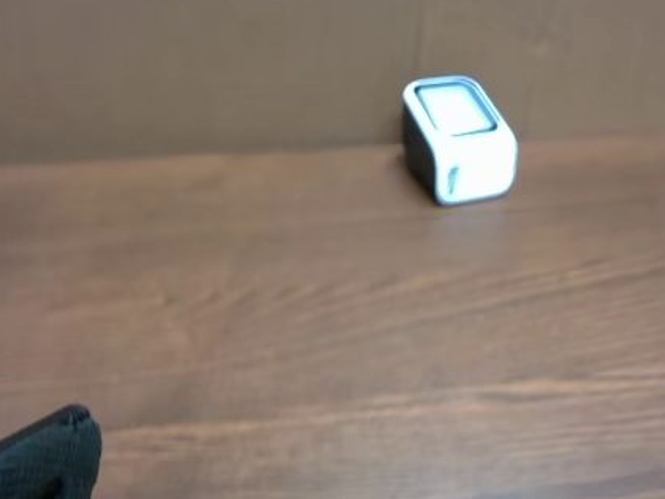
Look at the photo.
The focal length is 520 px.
Comparing the spot at pixel (222, 0) and the spot at pixel (379, 274), the smaller distance from the camera belongs to the spot at pixel (379, 274).
Between the spot at pixel (592, 159) and the spot at pixel (92, 266), the one lying at greater depth is the spot at pixel (592, 159).
Relative to the camera, the spot at pixel (513, 127) sits at a depth of 25.1 inches.
The camera sees the spot at pixel (160, 357) at a depth of 14.3 inches.
The distance separating the spot at pixel (513, 127) and the spot at pixel (592, 159) is roughly 4.1 inches.
The camera sees the spot at pixel (395, 99) at a depth of 23.8 inches.
The vector from the spot at pixel (222, 0) to the spot at pixel (92, 266) has a length of 11.6 inches.
